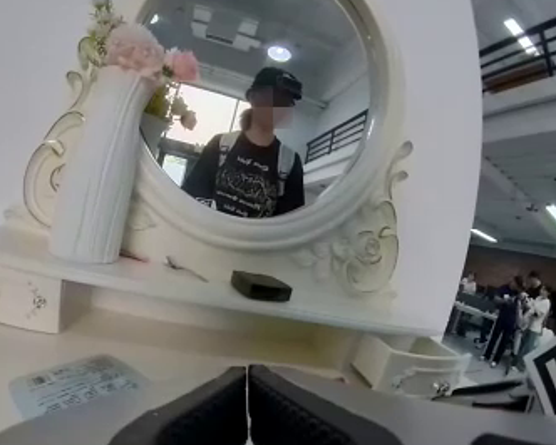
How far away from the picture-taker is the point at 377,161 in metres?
0.448

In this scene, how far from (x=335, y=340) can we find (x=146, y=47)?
469 millimetres

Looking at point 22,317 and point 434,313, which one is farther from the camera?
point 434,313

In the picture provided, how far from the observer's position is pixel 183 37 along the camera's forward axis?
0.373 metres

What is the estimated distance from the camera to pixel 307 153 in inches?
17.49

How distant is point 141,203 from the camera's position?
0.333m

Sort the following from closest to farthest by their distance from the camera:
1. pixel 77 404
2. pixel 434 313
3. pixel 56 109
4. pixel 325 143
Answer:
pixel 77 404, pixel 56 109, pixel 325 143, pixel 434 313

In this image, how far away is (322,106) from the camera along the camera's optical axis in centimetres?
45.7

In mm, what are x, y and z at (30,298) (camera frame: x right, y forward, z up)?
(-270, 194, -78)

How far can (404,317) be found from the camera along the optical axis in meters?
0.423

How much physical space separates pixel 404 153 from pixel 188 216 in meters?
0.413

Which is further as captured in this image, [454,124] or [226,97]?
[454,124]

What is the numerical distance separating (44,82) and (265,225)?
16.44 inches

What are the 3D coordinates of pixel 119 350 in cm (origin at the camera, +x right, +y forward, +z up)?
(-18.0, 23.3, -14.6)

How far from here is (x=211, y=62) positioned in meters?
0.393

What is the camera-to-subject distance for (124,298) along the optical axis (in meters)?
0.325

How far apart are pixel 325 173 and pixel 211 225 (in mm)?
225

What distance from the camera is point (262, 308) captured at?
11.09 inches

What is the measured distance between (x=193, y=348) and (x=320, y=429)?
28.2cm

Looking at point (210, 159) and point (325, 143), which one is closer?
point (210, 159)

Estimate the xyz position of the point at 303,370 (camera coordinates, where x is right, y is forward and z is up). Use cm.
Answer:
(3.9, 31.2, -20.2)

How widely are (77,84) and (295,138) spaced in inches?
14.22

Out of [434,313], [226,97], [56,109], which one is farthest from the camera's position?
[434,313]
